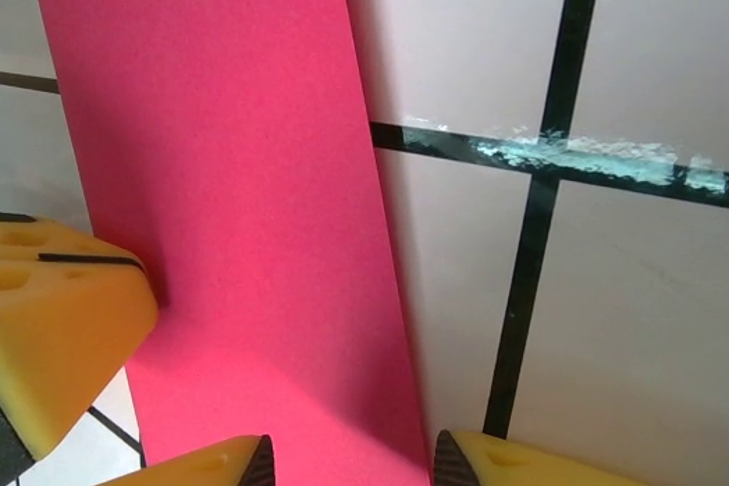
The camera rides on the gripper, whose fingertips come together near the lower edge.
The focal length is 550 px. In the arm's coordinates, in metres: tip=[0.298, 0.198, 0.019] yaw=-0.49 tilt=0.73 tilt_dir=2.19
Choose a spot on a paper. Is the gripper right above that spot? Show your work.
Paper: pixel (235, 198)
Going straight down, the gripper lands at: (386, 442)
Gap right in the picture ≈ -0.036 m
Gap up in the picture ≈ 0.043 m
Picture right, in the arm's axes = (cos(yaw), sin(yaw)) = (cos(-0.49), sin(-0.49)) = (0.882, -0.471)
Picture up, in the arm's axes = (-sin(yaw), cos(yaw)) = (0.471, 0.882)
Move = gap right × picture right + gap up × picture up = -0.036 × (0.882, -0.471) + 0.043 × (0.471, 0.882) = (-0.011, 0.055) m
Goal = tip + move = (0.298, 0.198) + (-0.011, 0.055) = (0.287, 0.253) m
Length of the move = √((-0.011)² + 0.055²) = 0.056 m
Lined up (within 0.02 m)? 0.056 ≥ 0.02, so no
